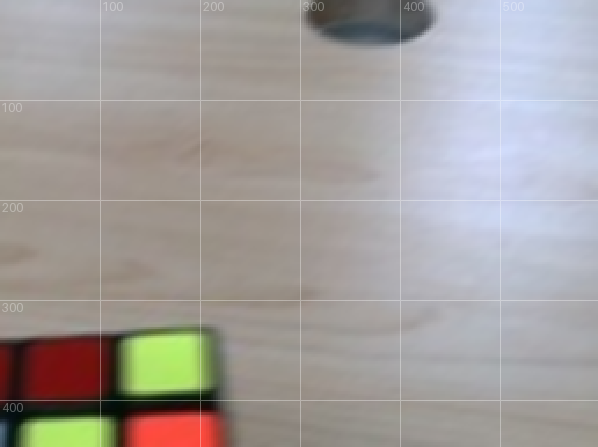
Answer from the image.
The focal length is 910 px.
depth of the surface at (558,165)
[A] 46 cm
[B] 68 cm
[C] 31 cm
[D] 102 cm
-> C
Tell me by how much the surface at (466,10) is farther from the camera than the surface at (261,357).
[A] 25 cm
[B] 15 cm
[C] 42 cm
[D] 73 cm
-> B
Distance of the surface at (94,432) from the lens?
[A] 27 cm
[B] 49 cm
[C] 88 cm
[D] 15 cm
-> D
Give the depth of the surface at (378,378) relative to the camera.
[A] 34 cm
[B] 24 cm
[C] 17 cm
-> B
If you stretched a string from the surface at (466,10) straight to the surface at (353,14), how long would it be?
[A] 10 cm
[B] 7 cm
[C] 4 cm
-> C
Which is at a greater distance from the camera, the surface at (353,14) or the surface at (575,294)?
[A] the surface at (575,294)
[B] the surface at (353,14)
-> B
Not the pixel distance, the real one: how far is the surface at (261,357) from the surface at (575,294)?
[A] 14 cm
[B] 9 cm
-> B
